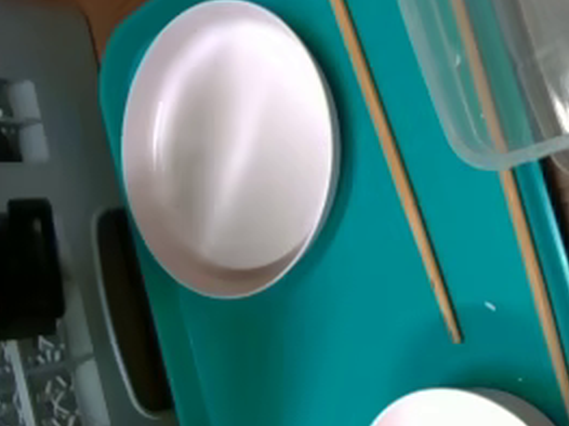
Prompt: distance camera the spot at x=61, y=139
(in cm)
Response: 53.1 centimetres

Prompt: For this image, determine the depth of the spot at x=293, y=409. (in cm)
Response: 45.3 centimetres

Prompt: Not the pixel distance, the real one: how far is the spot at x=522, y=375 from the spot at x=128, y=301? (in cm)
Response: 29.4 centimetres

